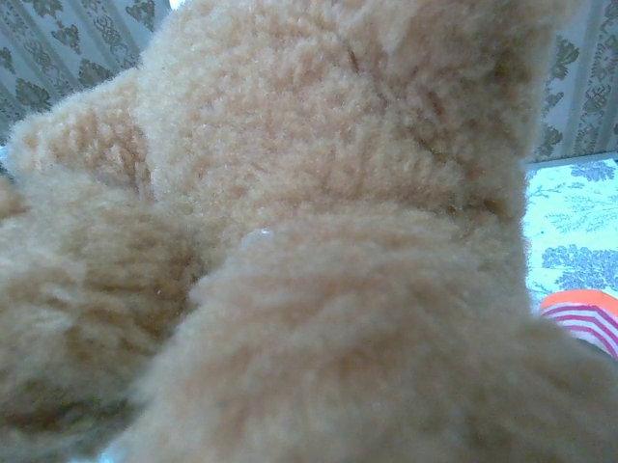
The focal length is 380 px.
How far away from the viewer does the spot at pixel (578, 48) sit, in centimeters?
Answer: 52.8 cm.
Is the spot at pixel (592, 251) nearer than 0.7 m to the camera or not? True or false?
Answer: True.
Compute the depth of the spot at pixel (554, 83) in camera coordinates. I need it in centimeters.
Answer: 56.4 cm.
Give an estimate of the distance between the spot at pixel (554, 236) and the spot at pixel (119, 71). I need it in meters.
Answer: 0.723 m.
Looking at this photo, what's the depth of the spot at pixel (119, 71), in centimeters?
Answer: 62.7 cm.
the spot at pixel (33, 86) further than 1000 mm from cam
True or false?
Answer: False.
